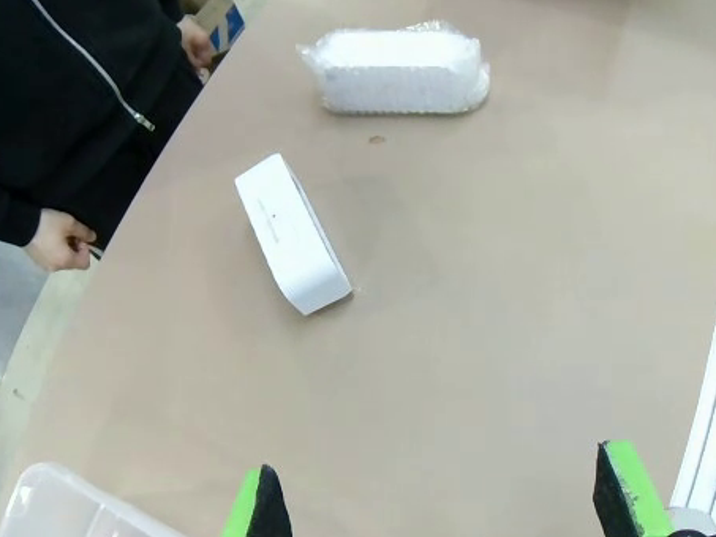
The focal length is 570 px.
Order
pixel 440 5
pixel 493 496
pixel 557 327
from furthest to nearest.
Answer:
pixel 440 5, pixel 557 327, pixel 493 496

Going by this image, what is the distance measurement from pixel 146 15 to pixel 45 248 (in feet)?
1.09

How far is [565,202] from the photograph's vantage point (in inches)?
19.65

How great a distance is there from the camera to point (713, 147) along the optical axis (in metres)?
0.49

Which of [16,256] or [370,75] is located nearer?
[370,75]

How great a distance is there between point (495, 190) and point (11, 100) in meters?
0.55

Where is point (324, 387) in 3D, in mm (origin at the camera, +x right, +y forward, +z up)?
(-29, 477, -101)

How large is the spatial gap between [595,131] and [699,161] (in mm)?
110

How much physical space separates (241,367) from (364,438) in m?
0.13

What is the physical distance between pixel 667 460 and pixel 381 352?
25.6cm

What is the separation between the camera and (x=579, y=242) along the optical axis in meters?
0.48

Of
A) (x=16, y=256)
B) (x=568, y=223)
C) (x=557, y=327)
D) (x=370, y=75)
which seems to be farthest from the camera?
(x=16, y=256)

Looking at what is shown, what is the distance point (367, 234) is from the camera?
52.8cm

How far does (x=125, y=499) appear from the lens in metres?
0.47

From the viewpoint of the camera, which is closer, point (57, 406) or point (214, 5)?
point (57, 406)

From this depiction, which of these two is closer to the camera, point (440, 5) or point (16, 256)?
point (440, 5)

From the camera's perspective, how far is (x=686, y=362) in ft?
1.37

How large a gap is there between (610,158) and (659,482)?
303 millimetres

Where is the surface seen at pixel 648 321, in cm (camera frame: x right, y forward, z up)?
(24.5, 44.0, -4.2)

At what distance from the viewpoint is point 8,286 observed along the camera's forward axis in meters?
1.76

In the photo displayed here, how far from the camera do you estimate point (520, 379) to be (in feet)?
1.46

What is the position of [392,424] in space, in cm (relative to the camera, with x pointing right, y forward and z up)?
(2.7, 45.3, -12.6)

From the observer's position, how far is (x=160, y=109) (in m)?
0.74
